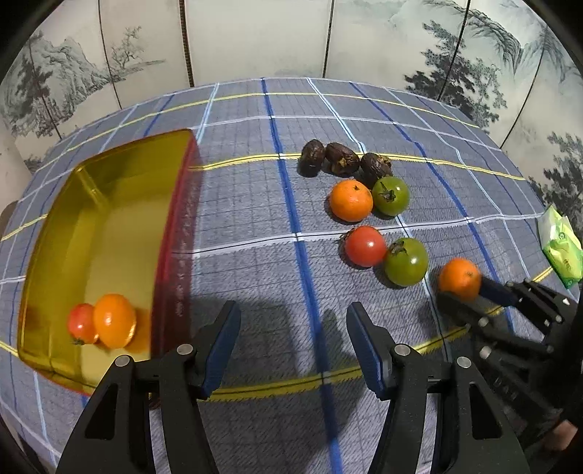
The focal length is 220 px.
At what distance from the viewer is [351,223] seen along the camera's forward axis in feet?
0.635

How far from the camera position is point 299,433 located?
4.17 inches

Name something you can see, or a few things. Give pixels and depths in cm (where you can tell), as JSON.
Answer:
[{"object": "gold tin", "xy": [109, 175], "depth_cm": 19.9}, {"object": "red tomato", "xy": [365, 245], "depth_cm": 15.4}, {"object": "green tomato", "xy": [406, 261], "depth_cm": 14.2}, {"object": "orange", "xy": [114, 321], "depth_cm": 10.7}, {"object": "green packet", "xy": [561, 248]}, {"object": "painted folding screen", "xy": [255, 44]}]

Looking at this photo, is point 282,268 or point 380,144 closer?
point 282,268

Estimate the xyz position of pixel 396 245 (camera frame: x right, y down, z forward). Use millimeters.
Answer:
(76, -1, 151)

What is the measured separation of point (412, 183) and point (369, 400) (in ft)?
0.756

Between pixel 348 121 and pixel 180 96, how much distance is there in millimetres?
356

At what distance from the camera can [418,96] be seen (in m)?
0.452

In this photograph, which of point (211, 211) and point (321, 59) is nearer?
point (211, 211)

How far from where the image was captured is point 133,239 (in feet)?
0.567

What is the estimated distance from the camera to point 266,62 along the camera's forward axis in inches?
23.50

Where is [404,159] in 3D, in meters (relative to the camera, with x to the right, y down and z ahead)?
(0.150, -0.116, 0.255)

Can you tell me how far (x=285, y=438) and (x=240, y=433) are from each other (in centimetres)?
2.9

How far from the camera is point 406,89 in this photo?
0.643 m

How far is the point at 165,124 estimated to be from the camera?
288 millimetres

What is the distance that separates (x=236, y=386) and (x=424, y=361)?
0.113 m

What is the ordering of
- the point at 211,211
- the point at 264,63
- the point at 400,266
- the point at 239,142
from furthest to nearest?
the point at 264,63 > the point at 239,142 > the point at 211,211 > the point at 400,266

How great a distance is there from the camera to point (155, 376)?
2.40 inches
